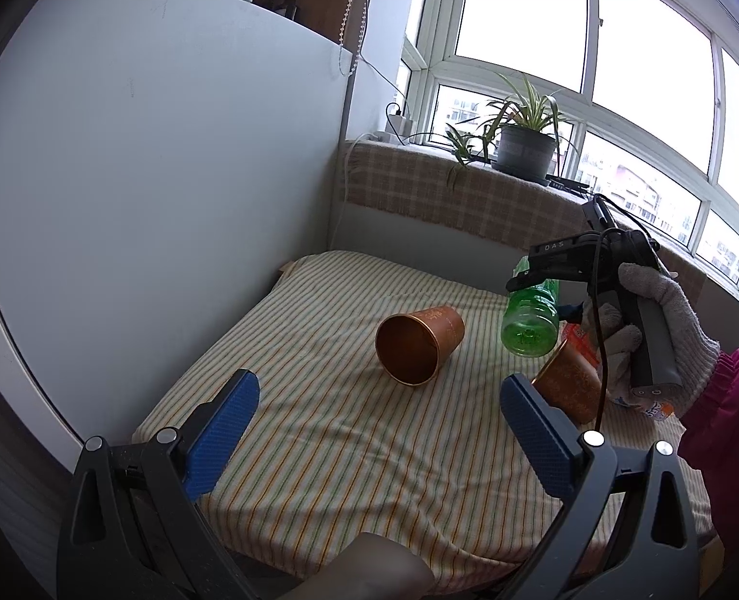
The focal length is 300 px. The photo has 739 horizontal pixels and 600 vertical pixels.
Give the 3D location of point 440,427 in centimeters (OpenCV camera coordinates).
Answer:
(6.3, 11.4, 24.3)

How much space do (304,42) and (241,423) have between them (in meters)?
0.491

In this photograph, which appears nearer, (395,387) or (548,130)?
(395,387)

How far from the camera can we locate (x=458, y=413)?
25.9 cm

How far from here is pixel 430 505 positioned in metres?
0.178

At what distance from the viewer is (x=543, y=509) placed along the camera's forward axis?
168mm

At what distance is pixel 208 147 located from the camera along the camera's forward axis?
270 millimetres

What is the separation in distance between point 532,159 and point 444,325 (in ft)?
1.594

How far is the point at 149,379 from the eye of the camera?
0.916 feet

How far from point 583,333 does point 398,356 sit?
9.68 inches

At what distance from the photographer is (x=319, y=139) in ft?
1.554

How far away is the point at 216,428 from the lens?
0.245 ft

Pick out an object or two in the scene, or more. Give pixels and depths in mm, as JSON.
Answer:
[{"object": "white wall panel", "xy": [158, 202], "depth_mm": 236}, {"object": "orange cup", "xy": [418, 345], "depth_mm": 315}, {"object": "potted plant", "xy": [523, 145], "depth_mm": 508}, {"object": "striped cloth", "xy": [327, 419], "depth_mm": 233}]

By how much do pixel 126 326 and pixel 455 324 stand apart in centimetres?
35.2

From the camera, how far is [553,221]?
47.5 centimetres

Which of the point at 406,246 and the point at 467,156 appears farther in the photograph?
the point at 406,246

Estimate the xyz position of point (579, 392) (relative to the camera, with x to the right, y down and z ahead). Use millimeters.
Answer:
(209, 95, 233)

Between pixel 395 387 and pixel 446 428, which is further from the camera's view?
pixel 395 387
